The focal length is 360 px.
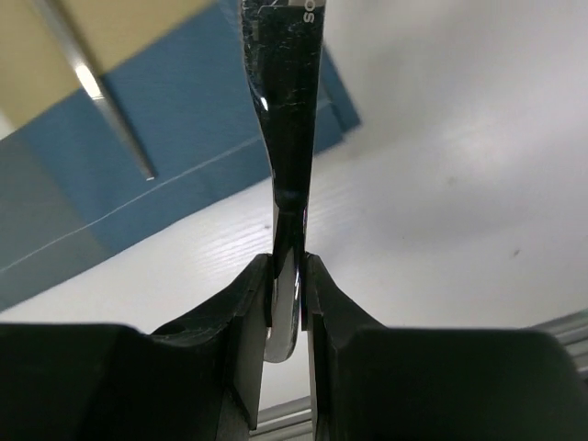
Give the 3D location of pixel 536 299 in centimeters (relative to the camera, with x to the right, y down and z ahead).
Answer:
(14.2, 5.0, 21.7)

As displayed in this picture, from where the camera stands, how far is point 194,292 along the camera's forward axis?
21.9 cm

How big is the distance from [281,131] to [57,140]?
0.435 feet

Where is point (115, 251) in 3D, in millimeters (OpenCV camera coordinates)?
(-107, 19, 205)

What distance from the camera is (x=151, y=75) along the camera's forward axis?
162 millimetres

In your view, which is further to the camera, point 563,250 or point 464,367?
point 563,250

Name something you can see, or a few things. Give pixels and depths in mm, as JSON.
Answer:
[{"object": "knife", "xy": [287, 110], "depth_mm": 108}]

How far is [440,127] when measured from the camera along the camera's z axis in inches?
6.73

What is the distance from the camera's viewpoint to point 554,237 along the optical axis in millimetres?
197

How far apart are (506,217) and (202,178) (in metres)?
0.162

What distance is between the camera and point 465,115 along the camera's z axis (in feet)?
0.552

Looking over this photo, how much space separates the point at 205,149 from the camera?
177mm

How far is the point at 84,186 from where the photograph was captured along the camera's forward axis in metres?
0.188

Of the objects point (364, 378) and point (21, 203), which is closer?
point (364, 378)

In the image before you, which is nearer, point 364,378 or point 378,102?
point 364,378

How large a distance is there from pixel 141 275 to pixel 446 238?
17.8 centimetres

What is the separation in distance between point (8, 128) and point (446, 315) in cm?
26.2

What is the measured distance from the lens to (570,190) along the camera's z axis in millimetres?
184
